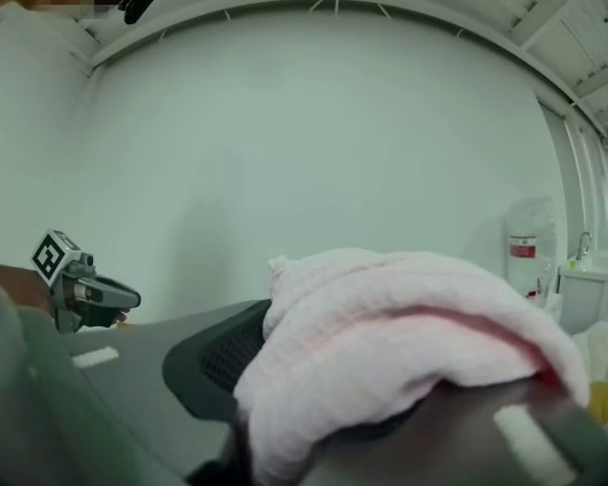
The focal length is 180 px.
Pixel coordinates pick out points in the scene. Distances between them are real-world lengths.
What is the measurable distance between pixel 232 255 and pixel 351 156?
691mm

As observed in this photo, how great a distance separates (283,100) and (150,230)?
95.0 centimetres

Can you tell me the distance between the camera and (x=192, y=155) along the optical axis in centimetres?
75.4

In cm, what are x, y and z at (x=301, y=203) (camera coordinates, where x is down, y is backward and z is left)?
(-16.7, -76.3, 1.0)

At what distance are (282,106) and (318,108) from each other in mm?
179

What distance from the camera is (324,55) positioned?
2.338 feet

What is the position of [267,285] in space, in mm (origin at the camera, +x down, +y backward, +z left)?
(187, -780, 155)

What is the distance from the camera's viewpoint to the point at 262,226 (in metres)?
0.771

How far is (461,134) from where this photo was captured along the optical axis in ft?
2.364

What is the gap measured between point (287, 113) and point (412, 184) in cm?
69.0

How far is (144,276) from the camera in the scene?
31.12 inches

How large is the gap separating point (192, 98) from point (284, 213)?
0.866 metres

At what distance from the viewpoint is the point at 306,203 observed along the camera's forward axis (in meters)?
0.762

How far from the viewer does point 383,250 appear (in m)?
0.761

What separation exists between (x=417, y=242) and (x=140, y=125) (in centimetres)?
168.3

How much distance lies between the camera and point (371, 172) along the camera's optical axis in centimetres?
74.8

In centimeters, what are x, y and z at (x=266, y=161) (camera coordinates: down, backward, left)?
(-36.2, -75.3, 16.9)

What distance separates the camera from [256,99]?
0.735 meters
